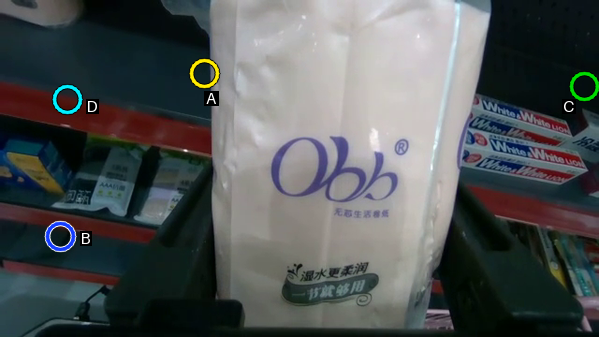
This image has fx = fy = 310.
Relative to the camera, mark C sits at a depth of 58.1 centimeters.
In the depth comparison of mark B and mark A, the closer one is mark A.
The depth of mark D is 35.4 centimeters.
